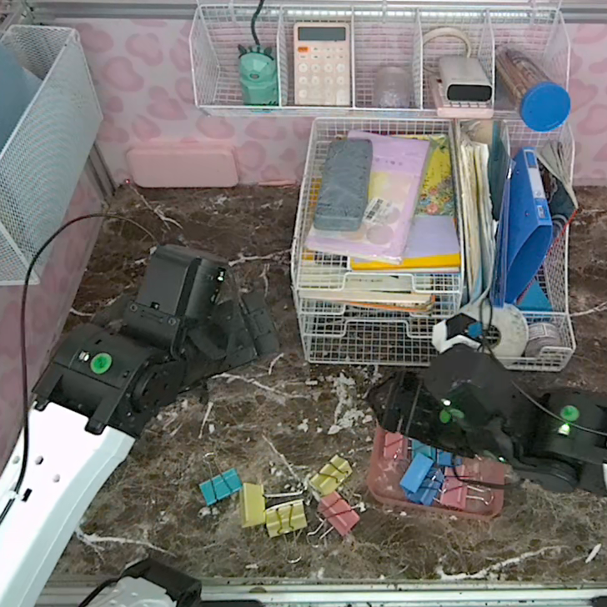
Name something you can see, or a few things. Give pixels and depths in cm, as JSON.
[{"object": "teal binder clip", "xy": [221, 488], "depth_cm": 85.0}, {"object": "pink purple notebook", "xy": [399, 163], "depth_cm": 95.3}, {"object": "pink white timer device", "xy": [466, 92], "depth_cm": 90.6}, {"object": "pink white calculator", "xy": [321, 50], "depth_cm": 96.1}, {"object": "clear small jar", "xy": [392, 86], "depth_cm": 96.9}, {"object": "tube with blue cap", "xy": [545, 105], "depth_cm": 84.8}]
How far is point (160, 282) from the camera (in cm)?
50.8
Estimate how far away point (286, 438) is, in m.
0.912
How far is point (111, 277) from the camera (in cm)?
110.0
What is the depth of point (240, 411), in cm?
93.9
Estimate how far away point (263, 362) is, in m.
0.988
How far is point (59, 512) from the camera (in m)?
0.415
